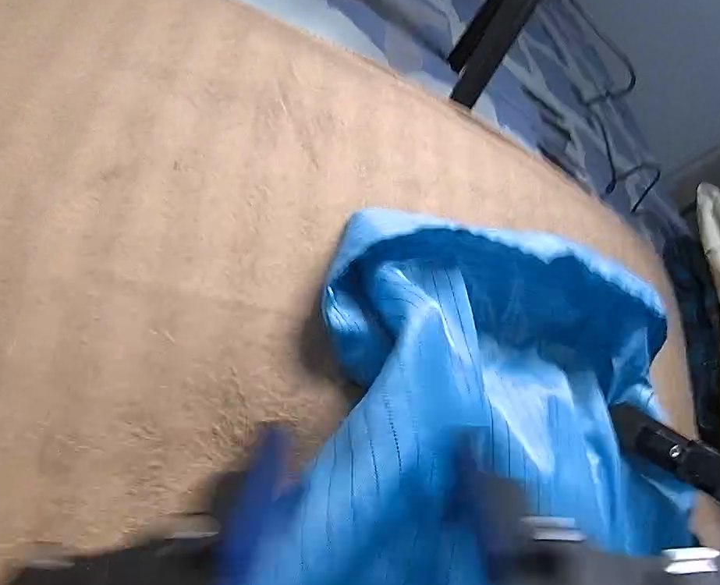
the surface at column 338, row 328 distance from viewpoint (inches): 5.1
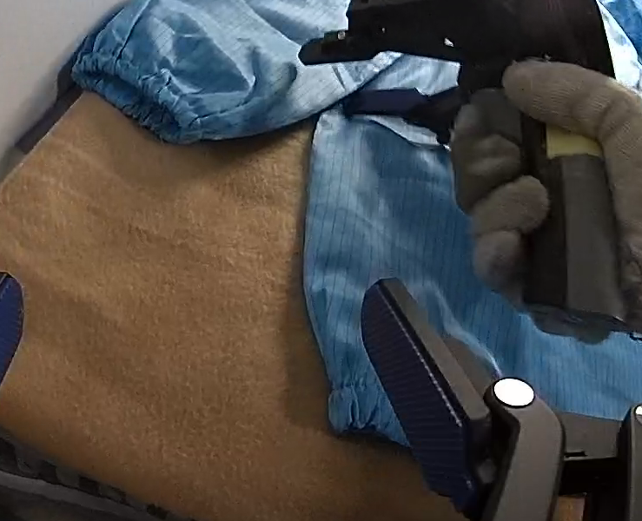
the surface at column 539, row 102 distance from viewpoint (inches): 7.1
